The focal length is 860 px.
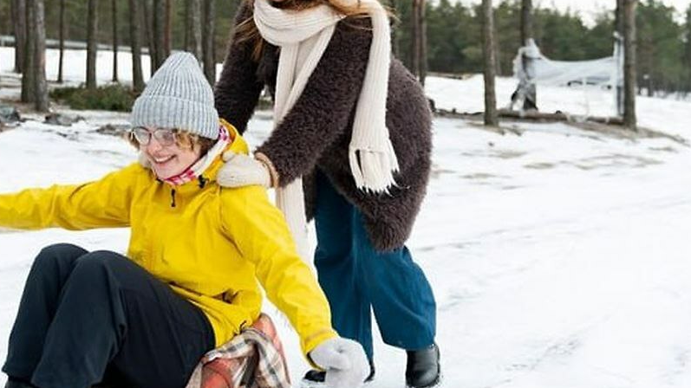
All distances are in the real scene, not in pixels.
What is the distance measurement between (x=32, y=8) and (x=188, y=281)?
12393 mm

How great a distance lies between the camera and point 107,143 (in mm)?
10284

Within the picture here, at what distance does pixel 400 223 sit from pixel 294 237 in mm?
357

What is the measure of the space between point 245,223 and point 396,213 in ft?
2.56

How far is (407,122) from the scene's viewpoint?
2873 mm

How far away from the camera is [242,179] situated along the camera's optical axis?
87.4 inches

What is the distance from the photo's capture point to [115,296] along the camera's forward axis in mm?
1986

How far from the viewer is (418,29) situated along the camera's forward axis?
2192 centimetres

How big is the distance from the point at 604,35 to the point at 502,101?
40.1 metres

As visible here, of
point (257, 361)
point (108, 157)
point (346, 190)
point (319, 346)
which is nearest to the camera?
point (319, 346)

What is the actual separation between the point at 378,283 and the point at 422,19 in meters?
20.5

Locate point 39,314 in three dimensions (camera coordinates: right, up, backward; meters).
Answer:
(-0.73, -0.29, -2.07)

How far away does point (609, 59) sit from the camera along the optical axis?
62.3 feet

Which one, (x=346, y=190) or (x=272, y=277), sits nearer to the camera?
(x=272, y=277)

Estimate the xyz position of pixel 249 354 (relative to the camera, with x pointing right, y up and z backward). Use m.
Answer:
(-0.25, -0.43, -2.29)

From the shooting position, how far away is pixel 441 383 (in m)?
3.02

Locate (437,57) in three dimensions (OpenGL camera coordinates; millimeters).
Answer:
(6708, 9972, -62515)

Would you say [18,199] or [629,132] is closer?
[18,199]

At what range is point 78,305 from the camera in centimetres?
195

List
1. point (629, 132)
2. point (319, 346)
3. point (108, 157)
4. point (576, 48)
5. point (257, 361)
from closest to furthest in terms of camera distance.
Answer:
point (319, 346) → point (257, 361) → point (108, 157) → point (629, 132) → point (576, 48)

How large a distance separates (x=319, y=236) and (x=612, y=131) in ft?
50.4

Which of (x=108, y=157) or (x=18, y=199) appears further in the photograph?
(x=108, y=157)

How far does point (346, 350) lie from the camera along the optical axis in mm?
1939
